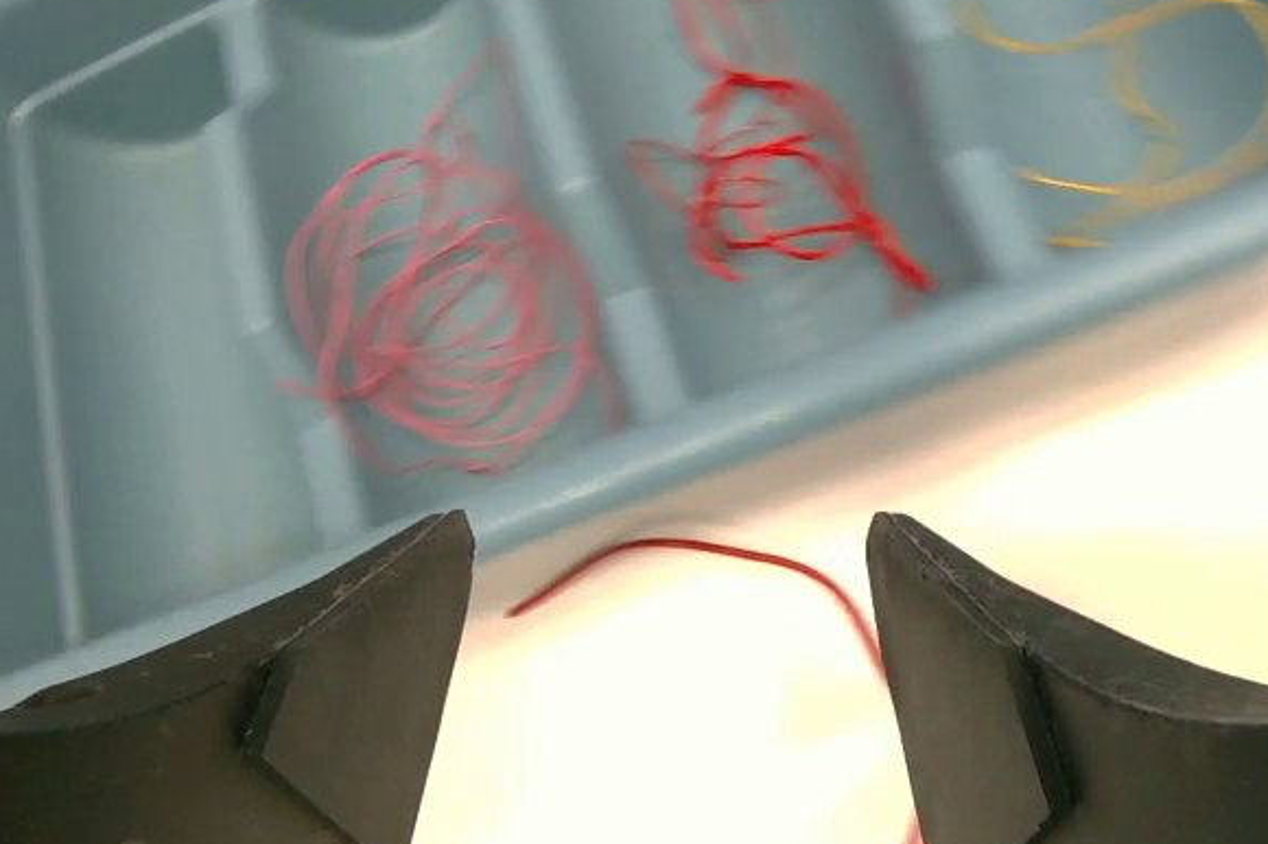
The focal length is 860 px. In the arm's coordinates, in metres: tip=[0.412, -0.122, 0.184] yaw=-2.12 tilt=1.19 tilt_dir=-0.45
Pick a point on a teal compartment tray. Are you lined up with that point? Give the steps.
Teal compartment tray: at (206, 55)
Going straight down, the gripper lands at: (799, 609)
Gap right in the image ≈ -0.247 m
Gap up in the image ≈ 0.243 m
Image right, in the arm's axes = (cos(yaw), sin(yaw)) = (cos(-2.12), sin(-2.12)) = (-0.522, -0.853)
Image up, in the arm's axes = (-sin(yaw), cos(yaw)) = (0.853, -0.522)
Move = gap right × image right + gap up × image up = -0.247 × (-0.522, -0.853) + 0.243 × (0.853, -0.522) = (0.336, 0.084) m
Target = tip + move = (0.412, -0.122) + (0.336, 0.084) = (0.748, -0.038) m
Length of the move = √(0.336² + 0.084²) = 0.346 m
Lined up (within 0.02 m)? 0.346 ≥ 0.02, so no
